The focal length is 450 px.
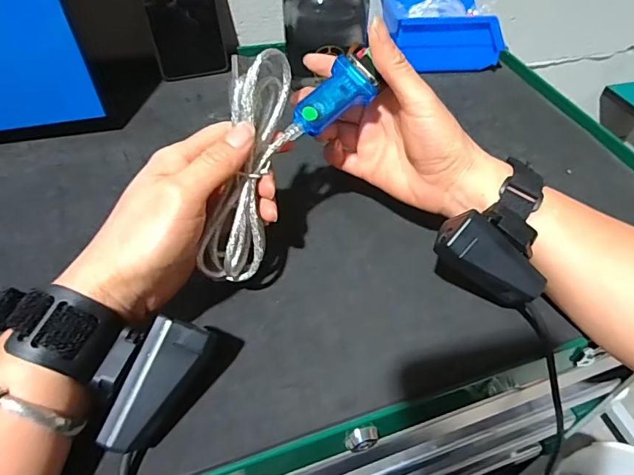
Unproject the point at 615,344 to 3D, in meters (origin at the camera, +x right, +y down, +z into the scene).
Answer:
(0.196, 0.070, 0.281)

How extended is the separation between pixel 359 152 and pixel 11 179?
0.302 metres

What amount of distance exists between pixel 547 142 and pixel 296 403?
14.39 inches

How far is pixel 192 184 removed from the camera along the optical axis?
245mm

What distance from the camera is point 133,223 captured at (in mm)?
240

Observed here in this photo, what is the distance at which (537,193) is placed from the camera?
0.949ft

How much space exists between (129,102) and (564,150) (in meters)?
0.472

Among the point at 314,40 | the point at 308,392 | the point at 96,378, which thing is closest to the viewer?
the point at 96,378

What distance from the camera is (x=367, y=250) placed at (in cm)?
35.7

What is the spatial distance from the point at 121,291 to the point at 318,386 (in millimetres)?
126

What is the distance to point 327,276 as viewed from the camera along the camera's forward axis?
0.337m

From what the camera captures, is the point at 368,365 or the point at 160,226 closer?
the point at 160,226

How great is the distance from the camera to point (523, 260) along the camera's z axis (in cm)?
27.5

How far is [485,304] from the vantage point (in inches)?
12.65

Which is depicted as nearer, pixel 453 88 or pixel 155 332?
pixel 155 332

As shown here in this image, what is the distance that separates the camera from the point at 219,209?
0.291 meters

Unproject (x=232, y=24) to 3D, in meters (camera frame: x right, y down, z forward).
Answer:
(-0.100, -0.254, 0.550)

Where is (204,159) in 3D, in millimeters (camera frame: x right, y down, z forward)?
(-61, -43, 254)

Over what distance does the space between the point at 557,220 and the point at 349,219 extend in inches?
6.43

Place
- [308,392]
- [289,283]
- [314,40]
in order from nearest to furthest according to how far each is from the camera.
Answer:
[308,392] → [289,283] → [314,40]

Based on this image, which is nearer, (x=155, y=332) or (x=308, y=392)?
(x=155, y=332)

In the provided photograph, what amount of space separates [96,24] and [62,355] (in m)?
0.397

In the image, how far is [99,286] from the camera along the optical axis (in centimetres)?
23.3
